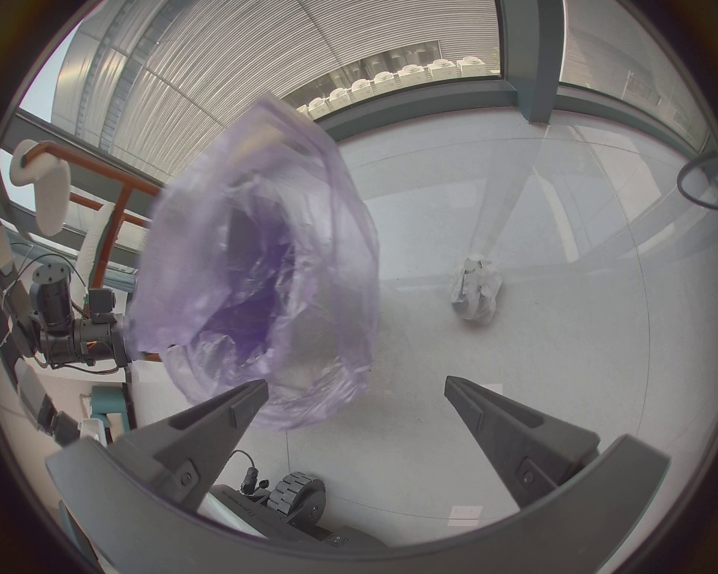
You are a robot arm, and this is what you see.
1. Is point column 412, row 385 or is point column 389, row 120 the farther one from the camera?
Point column 389, row 120.
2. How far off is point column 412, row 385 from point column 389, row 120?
About 61.6 centimetres.
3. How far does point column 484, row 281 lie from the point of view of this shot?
Looks like 23.2 centimetres.
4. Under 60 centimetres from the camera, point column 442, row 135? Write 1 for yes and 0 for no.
1
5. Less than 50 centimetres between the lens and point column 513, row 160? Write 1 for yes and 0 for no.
1
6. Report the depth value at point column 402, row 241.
It's about 35.0 centimetres away.
